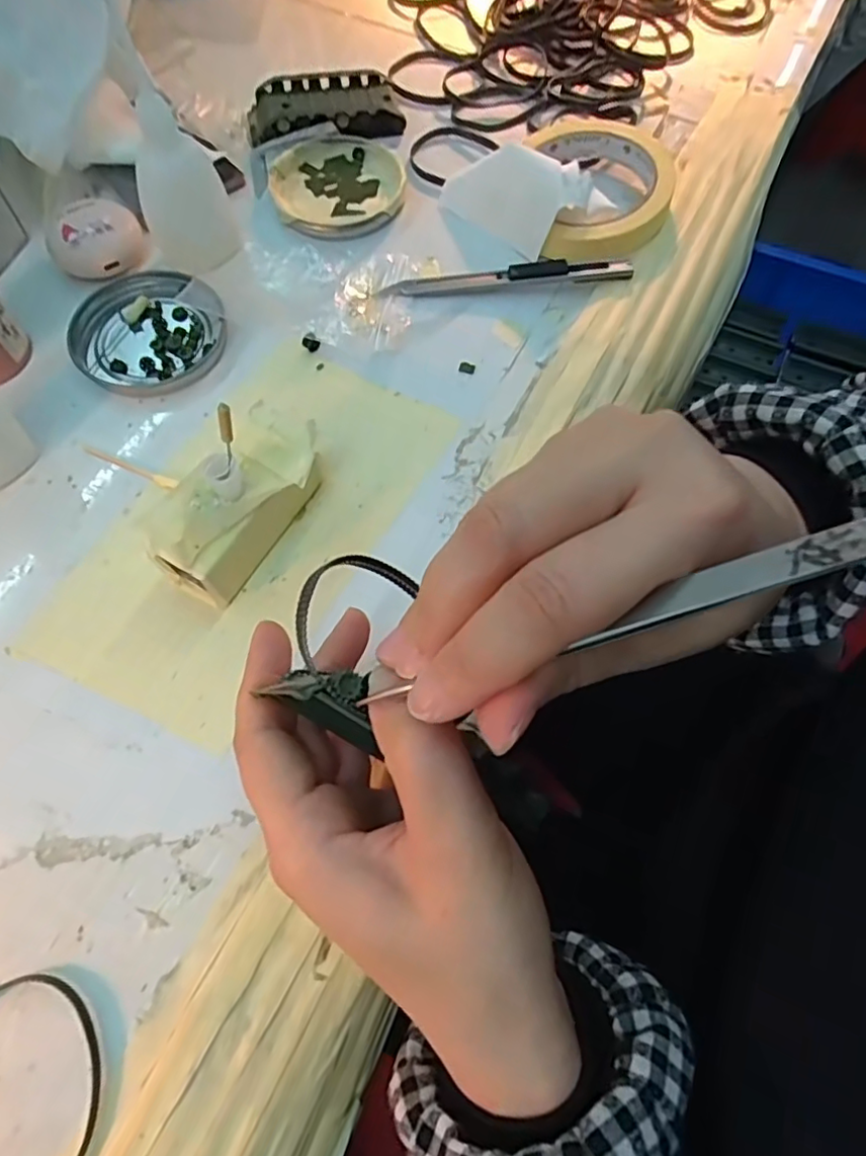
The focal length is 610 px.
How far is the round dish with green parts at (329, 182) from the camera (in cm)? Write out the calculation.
Opposite edges: (268, 187), (405, 187)
True span across the view ≈ 8.3 cm
Span in the image = 405 − 268 = 137 px
Depth = focal length × true span / span in the image = 610 × 8.3 / 137 = 37.0 cm
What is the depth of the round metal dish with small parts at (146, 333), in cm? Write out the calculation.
Opposite edges: (66, 333), (226, 333)
True span across the view ≈ 8.5 cm
Span in the image = 226 − 66 = 160 px
Depth = focal length × true span / span in the image = 610 × 8.5 / 160 = 32.4 cm
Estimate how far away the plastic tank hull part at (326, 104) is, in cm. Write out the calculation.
Opposite edges: (247, 114), (397, 102)
True span across the view ≈ 9.8 cm
Span in the image = √((397 − 247)² + (114 − 102)²) = 150 px
Depth = focal length × true span / span in the image = 610 × 9.8 / 150 = 39.9 cm
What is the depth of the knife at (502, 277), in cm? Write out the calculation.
Opposite edges: (377, 290), (632, 267)
True span across the view ≈ 14.2 cm
Span in the image = √((632 − 377)² + (290 − 267)²) = 256 px
Depth = focal length × true span / span in the image = 610 × 14.2 / 256 = 33.8 cm
